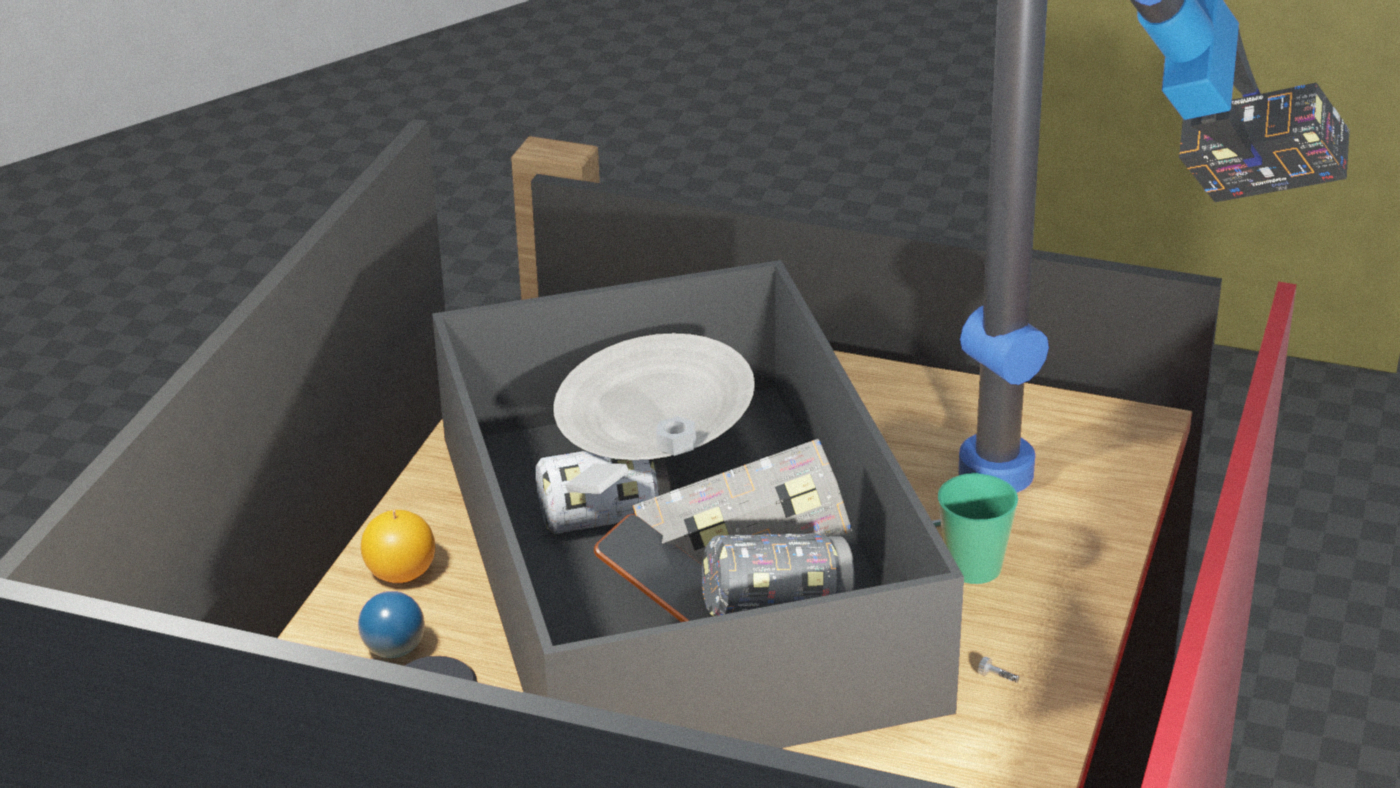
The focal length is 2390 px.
Question: Report the depth value at the tile near (596, 478).
Options: 17.7 feet | 3.8 feet | 8.2 feet
Answer: 8.2 feet

Question: the phone near (655, 567) vs pixel (504, 447), which is further away
Options: the phone near (655, 567) | pixel (504, 447)
Answer: pixel (504, 447)

Question: What's the range from the camera to the jar near (773, 570)?
Options: 7.5 feet | 13.4 feet
Answer: 7.5 feet

Question: I want to know how far pixel (992, 419) is from the camera.
Options: 38.2 feet | 8.5 feet | 23.1 feet | 14.0 feet
Answer: 8.5 feet

Question: Which sits further from the lens, pixel (526, 288) or the box near (753, 502)?
Options: the box near (753, 502) | pixel (526, 288)
Answer: pixel (526, 288)

Question: From this vantage point, how far off is pixel (896, 127)?
Options: 4.1 feet | 16.3 feet | 8.1 feet
Answer: 16.3 feet

Question: Kindly provide the distance between pixel (841, 561) and the box near (753, 502).
Options: 0.4 feet | 0.2 feet
Answer: 0.4 feet

Question: Which is the more distant of pixel (841, 561) and pixel (529, 399)?
Options: pixel (841, 561) | pixel (529, 399)
Answer: pixel (529, 399)

